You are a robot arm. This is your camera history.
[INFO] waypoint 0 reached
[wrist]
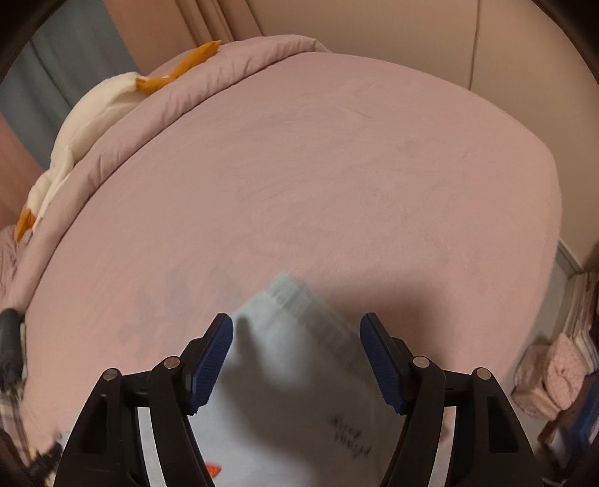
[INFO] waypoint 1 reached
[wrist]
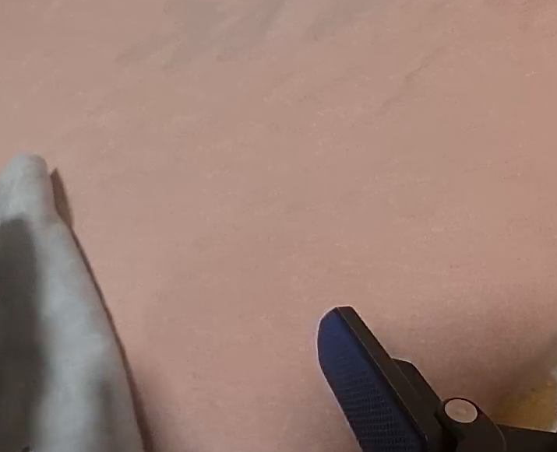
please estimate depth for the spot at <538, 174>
15.3 cm

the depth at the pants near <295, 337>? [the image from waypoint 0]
13.7 cm

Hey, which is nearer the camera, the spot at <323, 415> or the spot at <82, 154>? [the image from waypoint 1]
the spot at <323, 415>

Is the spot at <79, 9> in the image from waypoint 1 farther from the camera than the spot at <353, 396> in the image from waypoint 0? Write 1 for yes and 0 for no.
1

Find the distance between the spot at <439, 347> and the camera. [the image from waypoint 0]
11.6 cm

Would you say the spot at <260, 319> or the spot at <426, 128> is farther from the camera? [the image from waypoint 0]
the spot at <426, 128>

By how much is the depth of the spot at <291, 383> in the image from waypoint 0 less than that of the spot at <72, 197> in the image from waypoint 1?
9.0 cm

